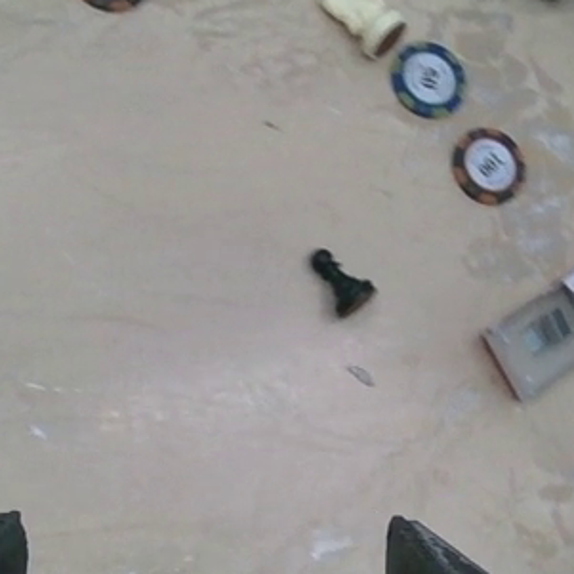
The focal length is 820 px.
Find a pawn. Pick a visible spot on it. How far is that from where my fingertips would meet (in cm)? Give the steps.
Where the fingertips would meet: pixel (204, 533), depth ≈ 14.8 cm
Pawn: pixel (342, 285), depth ≈ 37.1 cm
Forward = object depth − fingertip depth = 37.1 − 14.8 = 22.3 cm
Right of the fingertips ≈ 5.0 cm
Down from the fingertips ≈ -7.5 cm
Total distance = √(forward² + right² + down²) = √(22.3² + 5.0² + (-7.5)²) = 24.1 cm
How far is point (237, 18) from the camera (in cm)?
38.9
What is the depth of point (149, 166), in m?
0.370
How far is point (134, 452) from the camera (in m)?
0.352
